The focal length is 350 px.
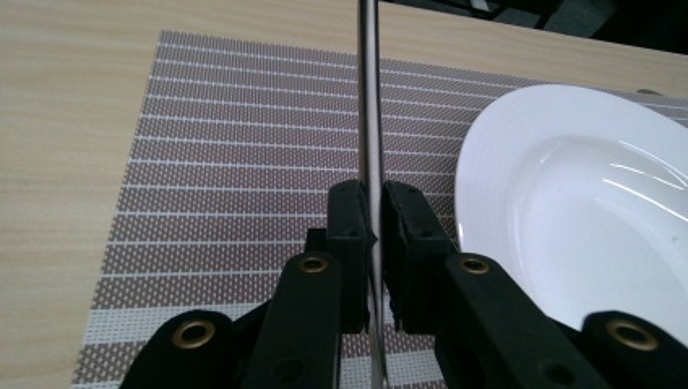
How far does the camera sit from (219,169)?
0.519 ft

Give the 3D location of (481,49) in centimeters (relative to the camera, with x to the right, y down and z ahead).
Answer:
(10.4, -10.9, 26.3)

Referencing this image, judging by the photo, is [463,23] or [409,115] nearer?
[409,115]

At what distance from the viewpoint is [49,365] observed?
0.360 feet

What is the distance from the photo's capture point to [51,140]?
5.75 inches

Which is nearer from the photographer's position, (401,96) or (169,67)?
(169,67)

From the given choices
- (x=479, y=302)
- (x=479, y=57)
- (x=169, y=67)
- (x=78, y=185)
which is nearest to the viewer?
(x=479, y=302)

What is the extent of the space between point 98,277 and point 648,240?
264mm

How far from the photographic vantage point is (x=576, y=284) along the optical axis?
16.5 centimetres

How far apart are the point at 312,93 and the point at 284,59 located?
29 millimetres

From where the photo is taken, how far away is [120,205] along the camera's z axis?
0.458 ft

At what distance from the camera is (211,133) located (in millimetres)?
167

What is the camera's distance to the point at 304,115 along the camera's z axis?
7.32 inches

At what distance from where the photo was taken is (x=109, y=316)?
0.120 m

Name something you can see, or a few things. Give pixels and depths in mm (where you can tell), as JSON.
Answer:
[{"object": "knife", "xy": [370, 122]}, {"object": "plate", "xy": [568, 201], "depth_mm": 189}]

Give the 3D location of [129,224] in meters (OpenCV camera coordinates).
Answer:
(-0.083, 0.012, 0.136)

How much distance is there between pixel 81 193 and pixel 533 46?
0.321 m

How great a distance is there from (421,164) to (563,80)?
6.65 inches
